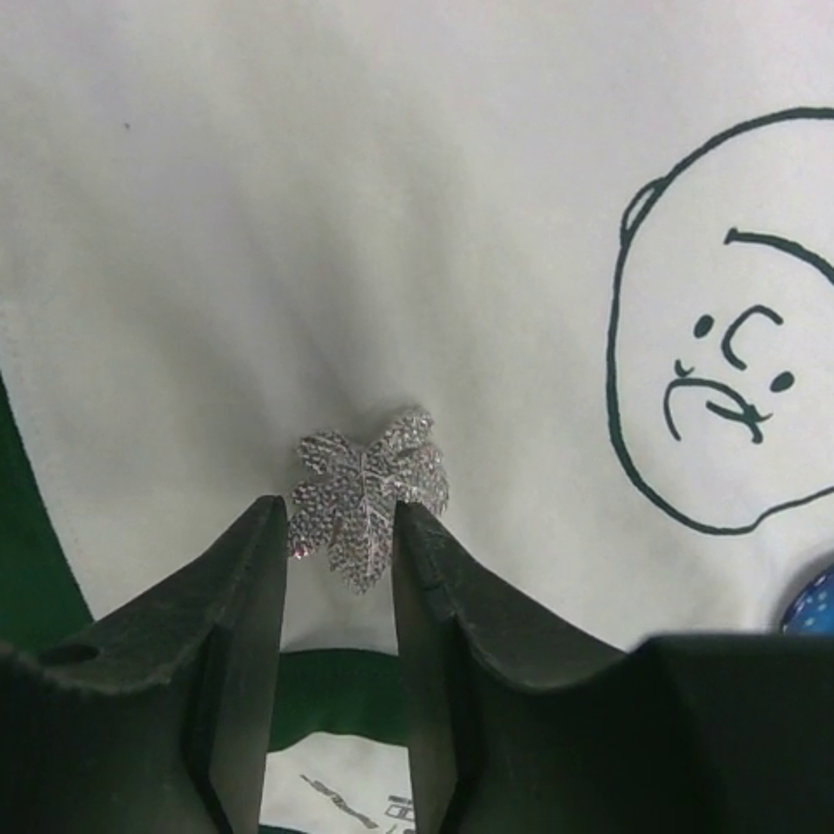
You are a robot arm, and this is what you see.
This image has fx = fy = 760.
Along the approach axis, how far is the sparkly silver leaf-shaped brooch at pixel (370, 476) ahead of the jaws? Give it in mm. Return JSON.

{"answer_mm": 9}

